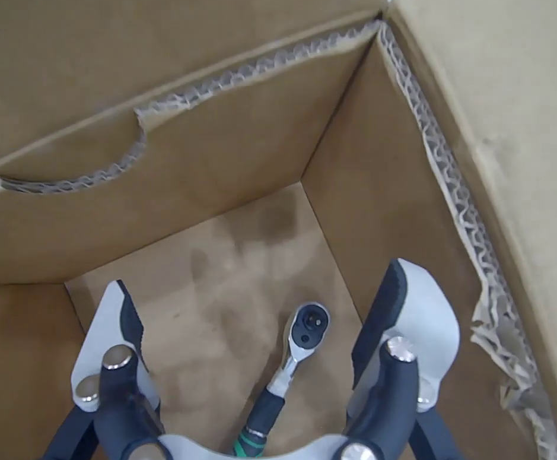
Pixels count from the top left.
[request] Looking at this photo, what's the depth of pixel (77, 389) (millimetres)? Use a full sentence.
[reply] The distance between the camera and pixel (77, 389) comes out to 72 mm.
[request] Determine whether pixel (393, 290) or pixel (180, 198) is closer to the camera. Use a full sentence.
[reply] In the comparison between pixel (393, 290) and pixel (180, 198), the closer to the camera is pixel (393, 290).
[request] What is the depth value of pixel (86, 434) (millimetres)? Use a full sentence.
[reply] The distance between the camera and pixel (86, 434) comes out to 70 mm.
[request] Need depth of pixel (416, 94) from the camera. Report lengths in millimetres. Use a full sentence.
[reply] The photo places pixel (416, 94) at a depth of 103 mm.
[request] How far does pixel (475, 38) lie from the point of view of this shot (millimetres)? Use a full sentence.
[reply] The distance between the lens and pixel (475, 38) is 95 mm.
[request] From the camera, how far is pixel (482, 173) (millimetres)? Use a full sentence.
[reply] The distance between the camera and pixel (482, 173) comes out to 92 mm.
